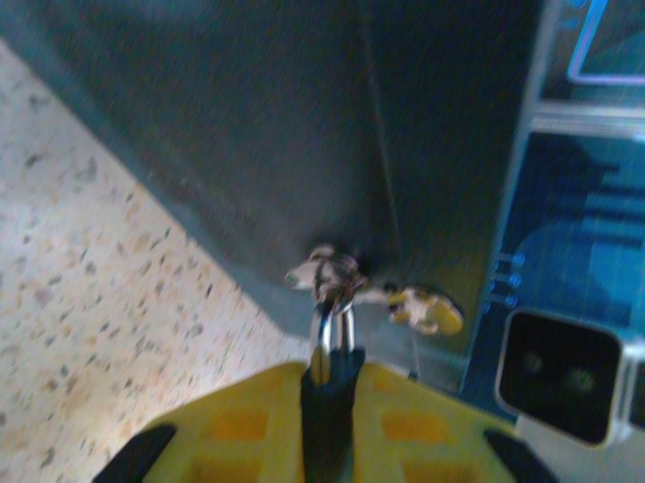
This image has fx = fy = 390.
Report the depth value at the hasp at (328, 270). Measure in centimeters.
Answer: 8.1 cm.
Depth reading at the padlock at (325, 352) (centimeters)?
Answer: I'd estimate 7.9 cm.
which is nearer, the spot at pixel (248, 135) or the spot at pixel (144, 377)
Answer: The spot at pixel (248, 135) is nearer.
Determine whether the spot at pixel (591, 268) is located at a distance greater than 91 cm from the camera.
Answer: No
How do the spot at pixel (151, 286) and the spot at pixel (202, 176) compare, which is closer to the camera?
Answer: It's the spot at pixel (202, 176).
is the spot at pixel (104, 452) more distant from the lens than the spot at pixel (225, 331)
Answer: No
